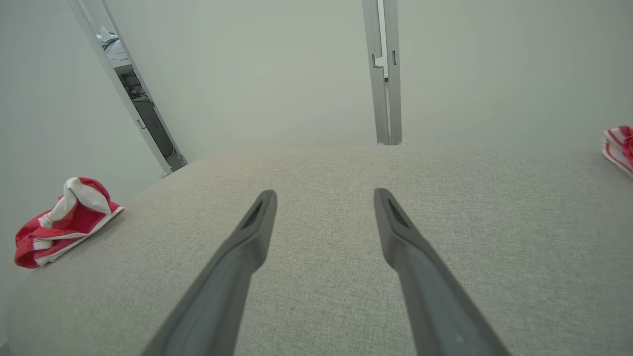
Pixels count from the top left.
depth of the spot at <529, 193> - 27 cm
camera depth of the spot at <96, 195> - 40 cm
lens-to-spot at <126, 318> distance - 26 cm
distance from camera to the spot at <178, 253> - 32 cm
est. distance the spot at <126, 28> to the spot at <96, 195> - 92 cm
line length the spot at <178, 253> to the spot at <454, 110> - 72 cm
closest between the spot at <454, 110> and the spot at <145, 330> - the spot at <145, 330>
